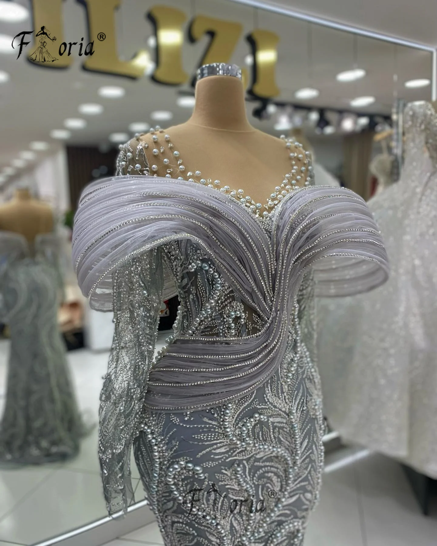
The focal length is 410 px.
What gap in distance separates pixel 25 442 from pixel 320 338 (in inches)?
60.3

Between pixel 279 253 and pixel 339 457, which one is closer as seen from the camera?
pixel 279 253

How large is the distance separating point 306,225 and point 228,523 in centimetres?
56

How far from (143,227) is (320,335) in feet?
4.13

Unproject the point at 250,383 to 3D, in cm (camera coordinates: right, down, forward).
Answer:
(6, 20, 72)

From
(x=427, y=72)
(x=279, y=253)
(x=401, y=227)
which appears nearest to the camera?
(x=279, y=253)

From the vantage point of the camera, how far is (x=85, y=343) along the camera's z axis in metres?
2.50

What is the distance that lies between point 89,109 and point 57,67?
0.35 metres

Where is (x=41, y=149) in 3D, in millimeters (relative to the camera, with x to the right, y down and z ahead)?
(-789, -550, 1816)

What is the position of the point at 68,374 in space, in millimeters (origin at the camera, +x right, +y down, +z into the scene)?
(-811, 552, 2207)

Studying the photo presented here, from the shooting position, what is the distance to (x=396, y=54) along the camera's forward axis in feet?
5.98

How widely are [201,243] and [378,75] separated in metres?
1.76

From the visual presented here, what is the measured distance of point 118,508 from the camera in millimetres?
804

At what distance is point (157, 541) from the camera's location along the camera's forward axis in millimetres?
1492

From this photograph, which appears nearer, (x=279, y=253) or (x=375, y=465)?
(x=279, y=253)

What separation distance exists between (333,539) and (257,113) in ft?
5.38

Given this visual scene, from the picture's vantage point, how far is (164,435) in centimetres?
74

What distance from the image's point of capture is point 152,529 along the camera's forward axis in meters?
1.57

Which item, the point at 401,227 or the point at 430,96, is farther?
the point at 430,96

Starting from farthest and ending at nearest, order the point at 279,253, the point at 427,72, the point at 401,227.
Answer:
the point at 427,72 → the point at 401,227 → the point at 279,253

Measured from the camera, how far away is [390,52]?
1.83 m

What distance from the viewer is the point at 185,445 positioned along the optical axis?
0.73m

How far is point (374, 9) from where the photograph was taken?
1.50 meters
